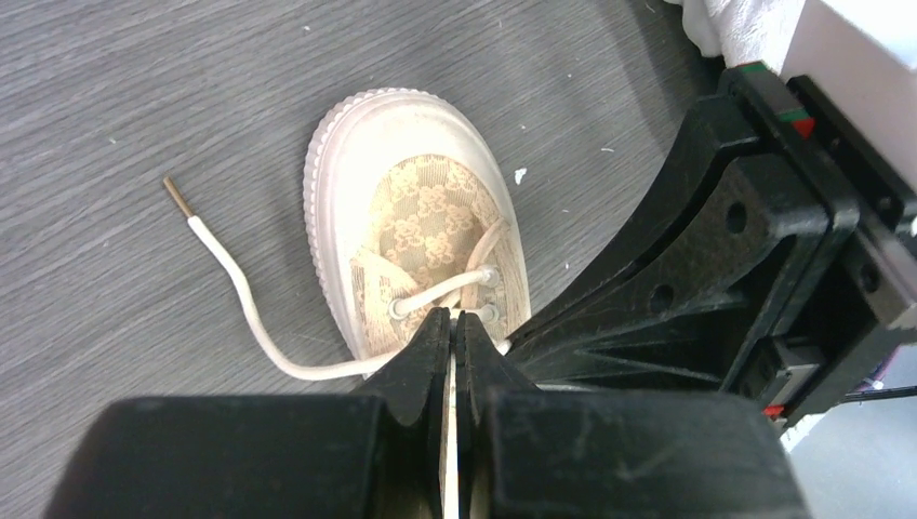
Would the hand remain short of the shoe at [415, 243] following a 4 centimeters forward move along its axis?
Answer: yep
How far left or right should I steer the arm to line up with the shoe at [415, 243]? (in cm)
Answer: left by 1.7
